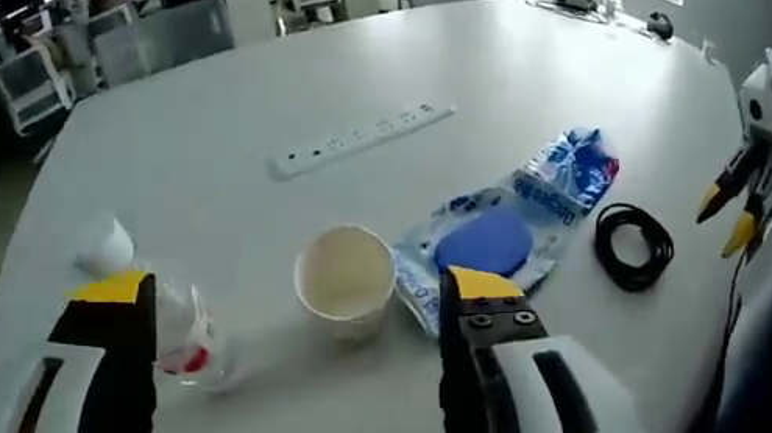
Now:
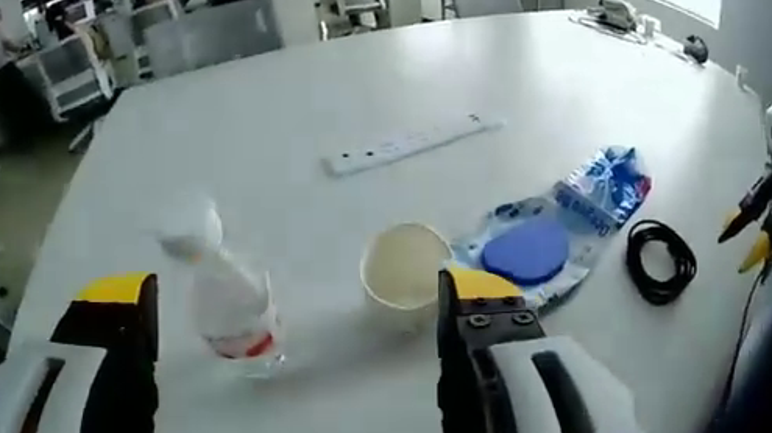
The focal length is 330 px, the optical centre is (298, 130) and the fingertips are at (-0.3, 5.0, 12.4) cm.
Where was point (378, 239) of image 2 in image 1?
[315, 244]
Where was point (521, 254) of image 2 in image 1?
[480, 249]
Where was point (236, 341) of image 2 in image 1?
[170, 357]
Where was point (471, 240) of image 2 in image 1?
[423, 238]
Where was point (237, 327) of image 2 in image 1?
[169, 342]
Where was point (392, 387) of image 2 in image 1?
[343, 397]
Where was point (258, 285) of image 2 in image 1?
[182, 300]
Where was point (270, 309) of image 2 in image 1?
[199, 322]
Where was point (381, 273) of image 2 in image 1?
[317, 281]
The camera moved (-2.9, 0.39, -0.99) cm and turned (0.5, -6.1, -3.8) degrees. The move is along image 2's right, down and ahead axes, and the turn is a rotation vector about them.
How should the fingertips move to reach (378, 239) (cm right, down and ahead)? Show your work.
Same point in image 1: (315, 244)
Lens distortion: too large to triangulate
Estimated depth ≈ 22.8 cm
Right of the camera ≈ 5.8 cm
Down from the camera ≈ 8.0 cm
From the fingertips = (right, down, depth) - fingertips = (5.8, 8.0, 22.8) - (-0.3, 5.0, 12.4) = (6.1, 3.0, 10.4) cm
Between the fingers? no
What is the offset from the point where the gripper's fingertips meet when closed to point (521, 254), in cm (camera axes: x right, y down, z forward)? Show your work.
Same point in image 1: (480, 249)
Lens distortion: too large to triangulate
Estimated depth ≈ 24.1 cm
Right of the camera ≈ 20.9 cm
Down from the camera ≈ 11.7 cm
From the fingertips = (right, down, depth) - fingertips = (20.9, 11.7, 24.1) - (-0.3, 5.0, 12.4) = (21.2, 6.7, 11.7) cm
Between the fingers? no
